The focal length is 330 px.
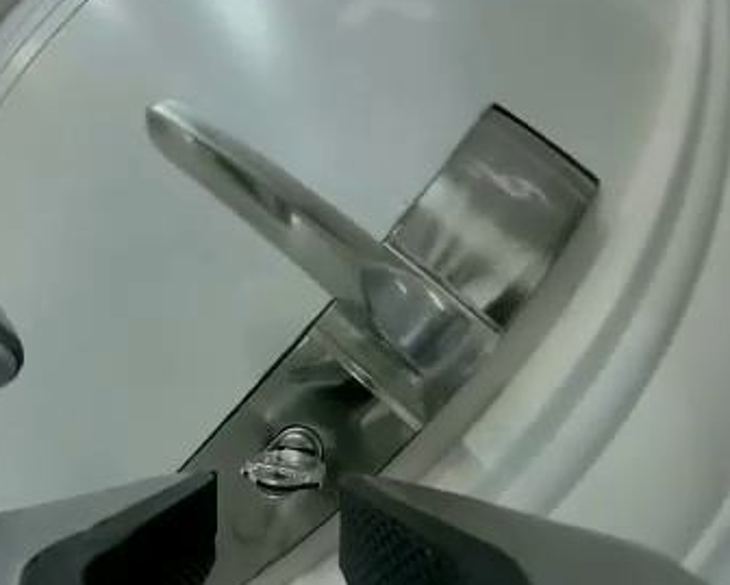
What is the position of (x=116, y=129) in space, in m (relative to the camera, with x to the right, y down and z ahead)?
(-0.166, -0.121, 0.175)

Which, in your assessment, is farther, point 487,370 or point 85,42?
point 85,42

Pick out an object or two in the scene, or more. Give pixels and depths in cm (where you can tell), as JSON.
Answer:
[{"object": "key", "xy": [285, 462]}, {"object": "brushed steel plate", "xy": [520, 194], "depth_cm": 15.6}]

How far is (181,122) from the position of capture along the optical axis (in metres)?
0.093

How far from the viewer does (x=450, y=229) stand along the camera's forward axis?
0.499 ft

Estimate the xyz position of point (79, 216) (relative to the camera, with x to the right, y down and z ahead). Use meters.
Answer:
(-0.186, -0.056, 0.163)

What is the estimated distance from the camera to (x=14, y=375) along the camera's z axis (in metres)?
0.080

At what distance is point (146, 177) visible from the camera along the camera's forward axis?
0.550ft

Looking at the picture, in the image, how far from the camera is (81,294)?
6.07 inches

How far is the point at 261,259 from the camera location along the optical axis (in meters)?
0.158

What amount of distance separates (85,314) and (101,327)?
1.7 cm

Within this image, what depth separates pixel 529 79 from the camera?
0.576ft

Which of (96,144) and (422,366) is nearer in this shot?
(422,366)

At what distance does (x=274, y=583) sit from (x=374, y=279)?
0.507 ft

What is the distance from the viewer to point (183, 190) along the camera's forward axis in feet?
0.544

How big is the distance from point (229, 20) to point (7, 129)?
0.247 metres

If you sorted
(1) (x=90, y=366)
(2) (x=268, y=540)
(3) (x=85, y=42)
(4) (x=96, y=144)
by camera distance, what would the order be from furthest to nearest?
(3) (x=85, y=42) > (4) (x=96, y=144) > (1) (x=90, y=366) > (2) (x=268, y=540)

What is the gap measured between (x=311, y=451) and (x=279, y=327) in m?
0.059
